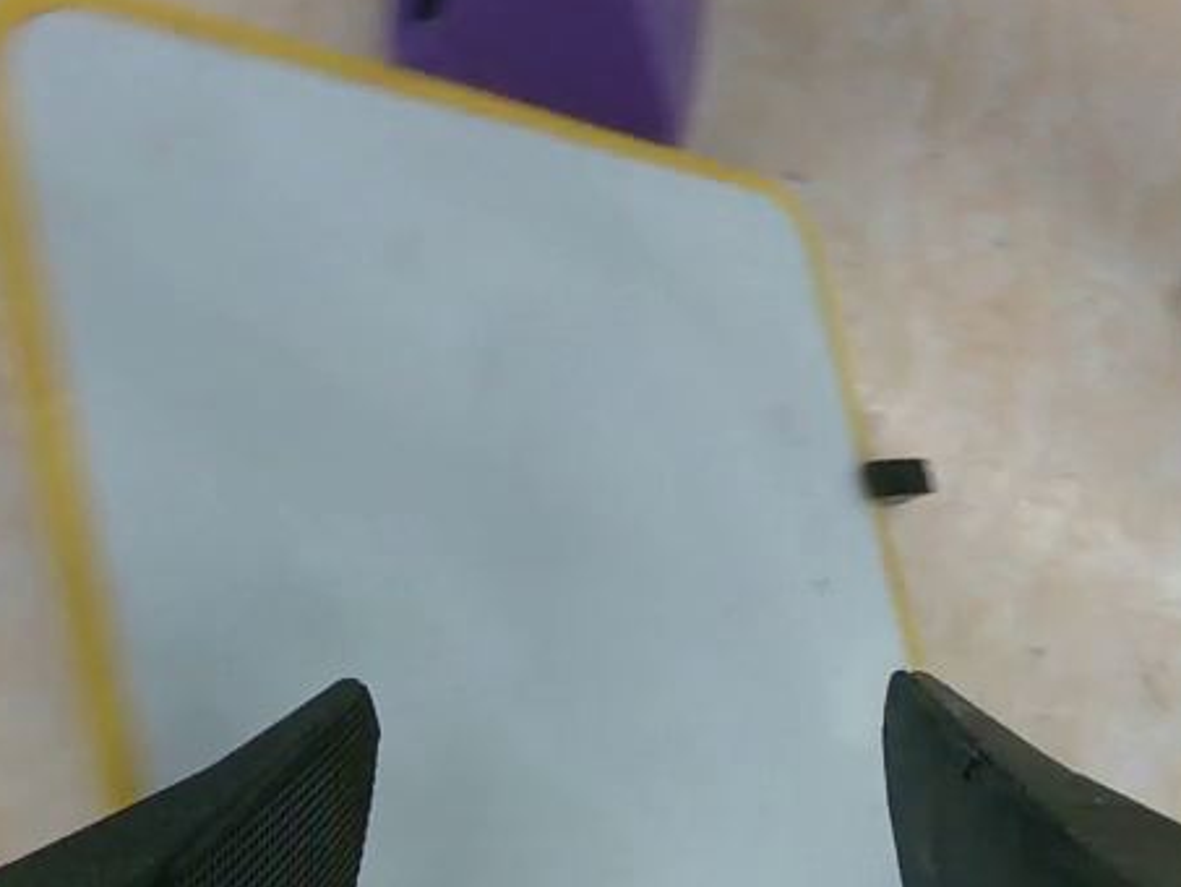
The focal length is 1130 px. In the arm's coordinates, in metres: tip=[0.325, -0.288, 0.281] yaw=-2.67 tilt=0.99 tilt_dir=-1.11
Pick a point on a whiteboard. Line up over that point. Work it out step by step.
Whiteboard: pixel (431, 327)
Spot straight below the gripper: (623, 697)
Offset right in the image ~ -0.043 m
Offset up in the image ~ 0.080 m
Image right, in the arm's axes = (cos(yaw), sin(yaw)) = (cos(-2.67), sin(-2.67)) = (-0.891, -0.454)
Image up, in the arm's axes = (-sin(yaw), cos(yaw)) = (0.454, -0.891)
Move = offset right * image right + offset up * image up = -0.043 * (-0.891, -0.454) + 0.080 * (0.454, -0.891) = (0.075, -0.052) m
New position = tip + move = (0.325, -0.288) + (0.075, -0.052) = (0.400, -0.340) m
Length of the move = sqrt(0.075**2 + (-0.052)**2) = 0.091 m
Lined up already (within 0.02 m)? 0.091 >= 0.02, so no
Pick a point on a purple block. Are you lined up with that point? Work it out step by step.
Purple block: pixel (540, 14)
Spot straight below the gripper: (623, 697)
Offset right in the image ~ -0.026 m
Offset up in the image ~ 0.198 m
Image right, in the arm's axes = (cos(yaw), sin(yaw)) = (cos(-2.67), sin(-2.67)) = (-0.891, -0.454)
Image up, in the arm's axes = (-sin(yaw), cos(yaw)) = (0.454, -0.891)
Move = offset right * image right + offset up * image up = -0.026 * (-0.891, -0.454) + 0.198 * (0.454, -0.891) = (0.113, -0.165) m
New position = tip + move = (0.325, -0.288) + (0.113, -0.165) = (0.438, -0.453) m
Length of the move = sqrt(0.113**2 + (-0.165)**2) = 0.200 m
Lined up (within 0.02 m)? 0.200 >= 0.02, so no
